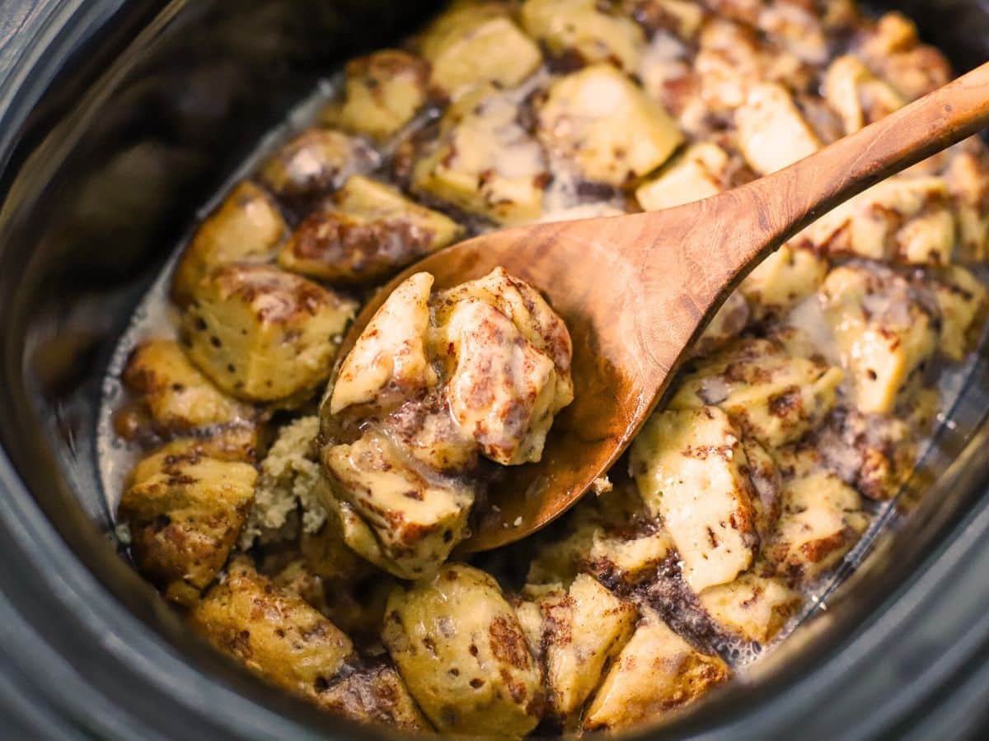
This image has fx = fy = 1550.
### Before the grasp: does the bread cube @ x=503, y=365 fit within a 1.3 centimetres grip aperture?
A) No
B) Yes
A

### Length of the bread cube @ x=503, y=365?
A) 4 centimetres
B) 2 centimetres
C) 1 centimetre
D) 7 centimetres
A

### So how far away from us is the bread cube @ x=503, y=365 in this picture?
A) 16 centimetres
B) 62 centimetres
C) 32 centimetres
D) 122 centimetres
C

